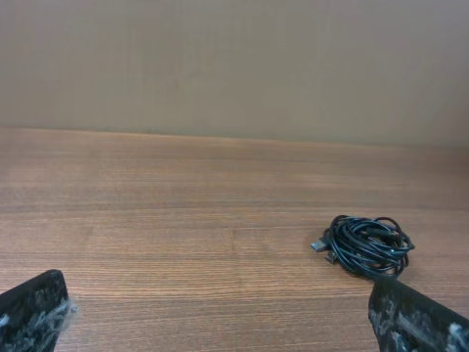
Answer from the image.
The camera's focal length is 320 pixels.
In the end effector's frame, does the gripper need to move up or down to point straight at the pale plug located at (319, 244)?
down
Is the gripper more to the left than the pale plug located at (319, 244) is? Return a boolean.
true
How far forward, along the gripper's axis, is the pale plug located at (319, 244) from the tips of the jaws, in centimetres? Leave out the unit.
22.8
